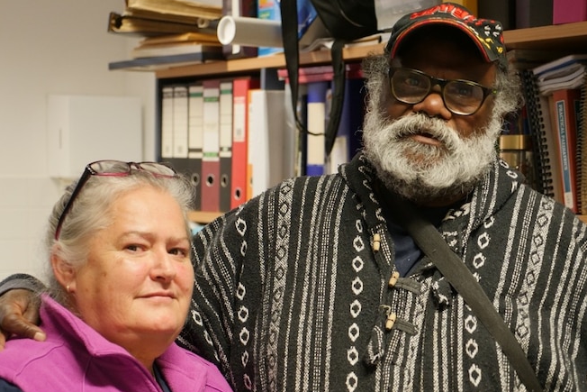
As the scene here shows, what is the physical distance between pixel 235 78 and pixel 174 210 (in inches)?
62.0

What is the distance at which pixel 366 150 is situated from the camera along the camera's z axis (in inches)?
69.7

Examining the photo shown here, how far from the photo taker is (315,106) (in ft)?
8.96

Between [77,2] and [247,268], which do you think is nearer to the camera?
[247,268]

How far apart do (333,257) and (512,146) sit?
2.48 feet

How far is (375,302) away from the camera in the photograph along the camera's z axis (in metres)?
1.62

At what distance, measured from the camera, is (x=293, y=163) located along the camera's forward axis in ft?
9.49

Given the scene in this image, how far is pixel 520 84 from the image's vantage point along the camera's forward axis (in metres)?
2.22

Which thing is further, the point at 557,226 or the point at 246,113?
the point at 246,113

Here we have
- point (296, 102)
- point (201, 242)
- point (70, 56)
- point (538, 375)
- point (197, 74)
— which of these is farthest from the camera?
point (70, 56)

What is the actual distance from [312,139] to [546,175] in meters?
0.79

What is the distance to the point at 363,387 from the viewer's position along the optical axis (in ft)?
5.13

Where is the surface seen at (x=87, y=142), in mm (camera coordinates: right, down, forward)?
(-874, -225, 3923)

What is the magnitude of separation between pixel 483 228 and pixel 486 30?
36cm

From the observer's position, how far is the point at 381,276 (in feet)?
5.38

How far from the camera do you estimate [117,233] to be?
1446 mm

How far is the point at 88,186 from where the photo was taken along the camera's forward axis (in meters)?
1.48

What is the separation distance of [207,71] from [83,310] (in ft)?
5.72

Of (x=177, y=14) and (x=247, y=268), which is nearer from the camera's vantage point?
(x=247, y=268)

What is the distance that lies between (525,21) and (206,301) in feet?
3.43

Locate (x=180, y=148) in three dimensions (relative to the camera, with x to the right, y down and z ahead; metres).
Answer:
(-0.40, -0.17, 3.29)

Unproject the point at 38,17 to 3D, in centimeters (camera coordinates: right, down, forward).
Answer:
(-109, -76, 397)

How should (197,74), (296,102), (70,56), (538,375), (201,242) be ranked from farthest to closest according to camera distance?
1. (70,56)
2. (197,74)
3. (296,102)
4. (201,242)
5. (538,375)
